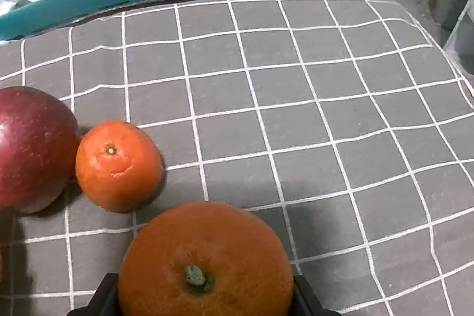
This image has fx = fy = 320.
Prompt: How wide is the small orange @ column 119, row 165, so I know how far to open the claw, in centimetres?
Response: approx. 4.3 cm

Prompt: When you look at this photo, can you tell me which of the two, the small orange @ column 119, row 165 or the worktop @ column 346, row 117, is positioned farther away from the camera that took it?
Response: the worktop

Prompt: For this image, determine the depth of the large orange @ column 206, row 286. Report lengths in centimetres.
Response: approx. 8.9 cm

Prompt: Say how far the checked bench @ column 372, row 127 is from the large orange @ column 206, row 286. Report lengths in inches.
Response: approx. 6.1 in

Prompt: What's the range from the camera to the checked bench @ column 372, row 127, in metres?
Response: approx. 0.176 m

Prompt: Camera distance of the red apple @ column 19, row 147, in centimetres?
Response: approx. 11.8 cm

